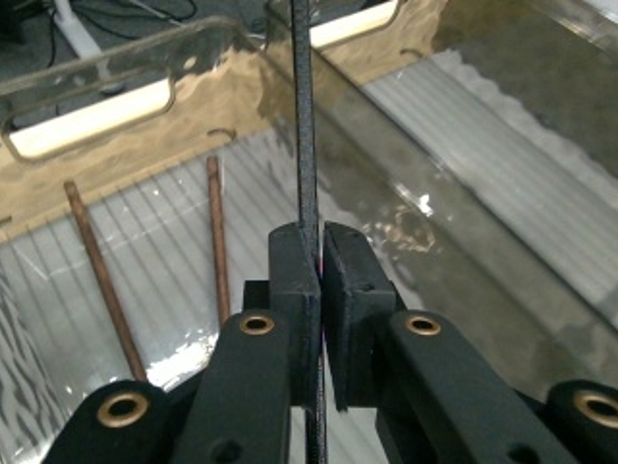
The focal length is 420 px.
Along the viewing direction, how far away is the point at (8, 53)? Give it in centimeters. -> approx. 126.1 cm
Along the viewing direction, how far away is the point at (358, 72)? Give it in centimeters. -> approx. 30.8 cm
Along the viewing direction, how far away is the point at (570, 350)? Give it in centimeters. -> approx. 14.2 cm
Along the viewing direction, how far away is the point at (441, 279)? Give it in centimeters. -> approx. 17.4 cm
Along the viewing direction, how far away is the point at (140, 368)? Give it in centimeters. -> approx. 18.2 cm
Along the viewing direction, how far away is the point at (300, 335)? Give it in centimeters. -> approx. 7.9 cm
